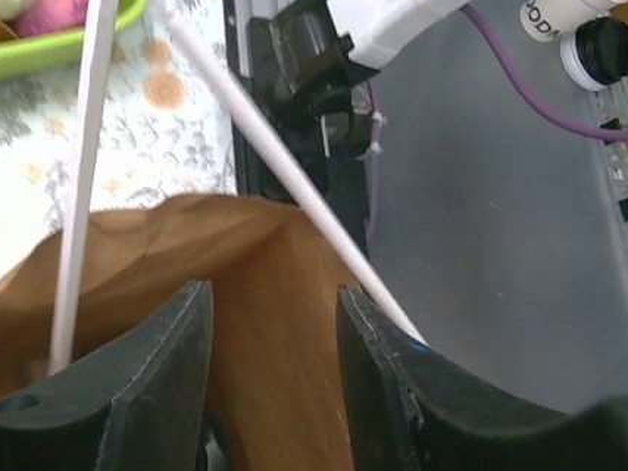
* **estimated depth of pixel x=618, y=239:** 745 mm
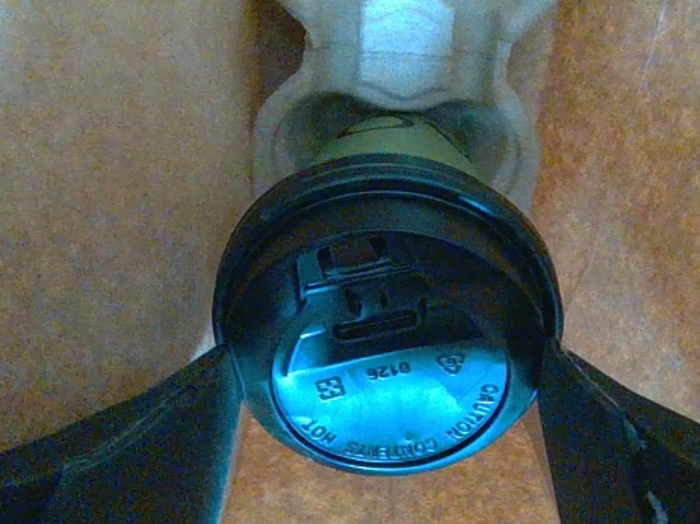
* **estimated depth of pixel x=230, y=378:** 132 mm
